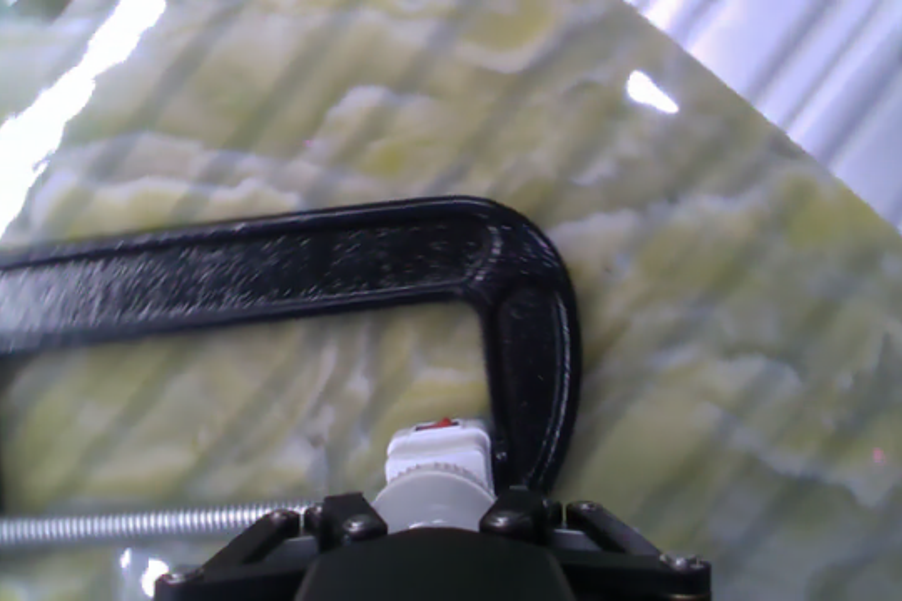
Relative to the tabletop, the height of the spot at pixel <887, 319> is 0 cm.
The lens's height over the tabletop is 32 cm.
